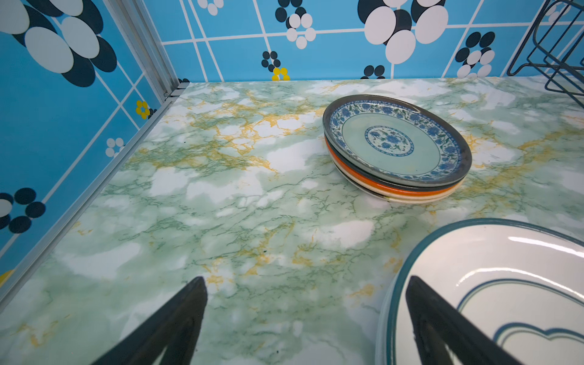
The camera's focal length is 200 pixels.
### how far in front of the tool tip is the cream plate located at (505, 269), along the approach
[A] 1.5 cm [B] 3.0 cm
B

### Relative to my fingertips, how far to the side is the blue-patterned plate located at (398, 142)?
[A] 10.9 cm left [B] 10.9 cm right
B

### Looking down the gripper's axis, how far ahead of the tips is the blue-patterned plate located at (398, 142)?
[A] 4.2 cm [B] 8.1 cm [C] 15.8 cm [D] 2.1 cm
C

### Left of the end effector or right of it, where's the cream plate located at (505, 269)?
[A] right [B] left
A

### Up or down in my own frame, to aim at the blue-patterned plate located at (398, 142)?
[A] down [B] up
B

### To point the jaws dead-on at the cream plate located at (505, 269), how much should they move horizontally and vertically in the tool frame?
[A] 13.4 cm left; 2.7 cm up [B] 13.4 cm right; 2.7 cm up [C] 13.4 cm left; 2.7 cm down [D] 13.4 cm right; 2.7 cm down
D

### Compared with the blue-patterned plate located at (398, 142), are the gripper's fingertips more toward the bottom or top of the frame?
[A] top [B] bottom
B

